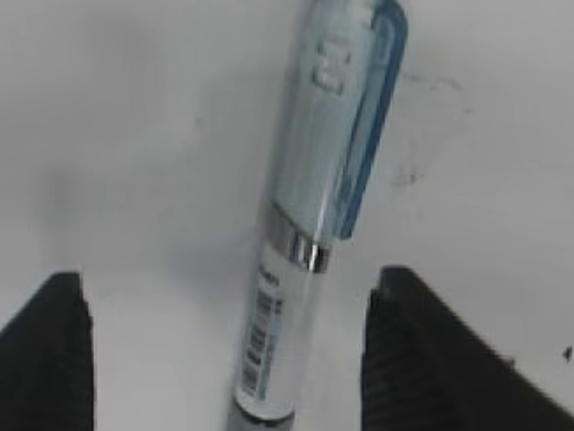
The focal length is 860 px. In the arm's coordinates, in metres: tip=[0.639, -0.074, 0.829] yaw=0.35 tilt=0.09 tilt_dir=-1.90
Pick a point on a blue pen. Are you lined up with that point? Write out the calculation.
Blue pen: pixel (301, 255)
Going straight down, the gripper lands at: (230, 166)
Gap right in the picture ≈ 0.012 m
Gap up in the picture ≈ -0.011 m
Picture right, in the arm's axes = (cos(yaw), sin(yaw)) = (cos(0.35), sin(0.35)) = (0.939, 0.343)
Picture up, in the arm's axes = (-sin(yaw), cos(yaw)) = (-0.343, 0.939)
Move = gap right * picture right + gap up * picture up = 0.012 * (0.939, 0.343) + (-0.011) * (-0.343, 0.939) = (0.015, -0.006) m
Goal = tip + move = (0.639, -0.074) + (0.015, -0.006) = (0.654, -0.080) m
Distance to move = sqrt(0.015^2 + (-0.006)^2) = 0.016 m
Lined up (within 0.02 m)? 0.016 < 0.02, so yes
